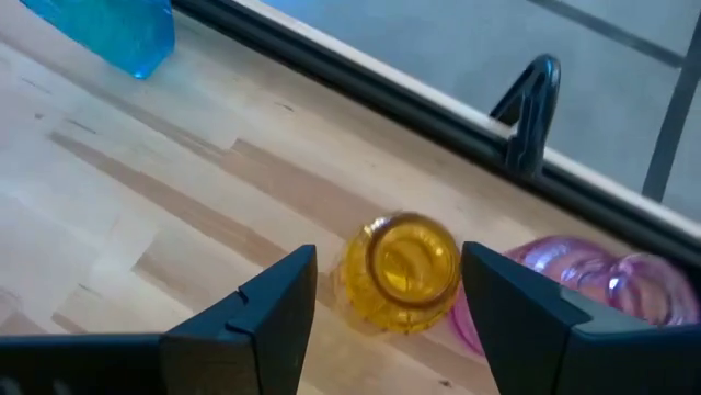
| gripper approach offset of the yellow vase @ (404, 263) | 0.031 meters. |
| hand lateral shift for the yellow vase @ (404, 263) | 0.009 meters to the right. |
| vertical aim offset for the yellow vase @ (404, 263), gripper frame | 0.020 meters down. |
